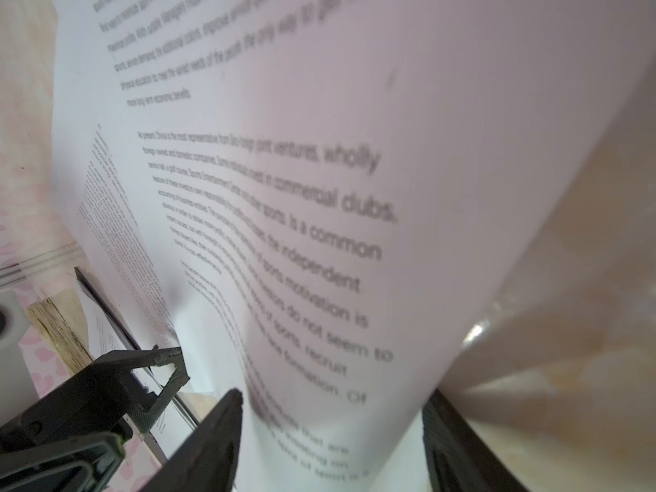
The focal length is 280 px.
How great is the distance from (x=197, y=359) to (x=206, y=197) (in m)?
0.143

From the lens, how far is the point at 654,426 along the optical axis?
6.0 cm

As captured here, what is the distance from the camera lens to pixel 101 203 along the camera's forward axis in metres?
0.192

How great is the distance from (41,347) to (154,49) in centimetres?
95.9

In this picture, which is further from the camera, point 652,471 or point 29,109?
point 29,109

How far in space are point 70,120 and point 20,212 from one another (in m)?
0.349

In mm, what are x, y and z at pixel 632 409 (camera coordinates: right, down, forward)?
(69, 35, 61)

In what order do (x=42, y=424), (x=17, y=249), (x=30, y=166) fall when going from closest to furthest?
(x=42, y=424)
(x=30, y=166)
(x=17, y=249)

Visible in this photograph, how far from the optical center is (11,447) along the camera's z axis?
0.521 feet

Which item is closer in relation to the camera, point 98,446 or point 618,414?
point 618,414

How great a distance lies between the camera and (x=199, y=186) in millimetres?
104

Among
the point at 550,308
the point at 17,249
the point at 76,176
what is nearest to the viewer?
the point at 550,308

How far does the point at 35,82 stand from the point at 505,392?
28.8 centimetres

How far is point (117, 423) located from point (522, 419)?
0.271 metres

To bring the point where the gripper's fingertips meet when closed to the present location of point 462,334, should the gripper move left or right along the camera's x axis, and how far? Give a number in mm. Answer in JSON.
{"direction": "right", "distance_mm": 36}

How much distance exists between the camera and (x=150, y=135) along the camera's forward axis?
114 mm

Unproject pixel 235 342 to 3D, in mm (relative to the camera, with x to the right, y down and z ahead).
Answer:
(-45, 44, 135)

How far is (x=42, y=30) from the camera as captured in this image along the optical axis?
14.3cm

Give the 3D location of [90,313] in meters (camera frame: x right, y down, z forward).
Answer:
(-0.307, 0.082, 0.359)

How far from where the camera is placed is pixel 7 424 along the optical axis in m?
0.162

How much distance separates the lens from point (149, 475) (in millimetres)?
727

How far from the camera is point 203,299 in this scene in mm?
150

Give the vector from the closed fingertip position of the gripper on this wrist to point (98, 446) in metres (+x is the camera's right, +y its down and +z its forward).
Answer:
(-0.109, 0.038, 0.037)

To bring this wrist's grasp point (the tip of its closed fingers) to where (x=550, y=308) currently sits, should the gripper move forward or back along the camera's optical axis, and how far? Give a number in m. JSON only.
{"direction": "back", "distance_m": 0.031}

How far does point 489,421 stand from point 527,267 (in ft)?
0.170

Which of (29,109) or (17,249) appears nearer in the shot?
(29,109)

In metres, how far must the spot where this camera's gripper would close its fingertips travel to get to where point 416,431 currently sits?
0.032
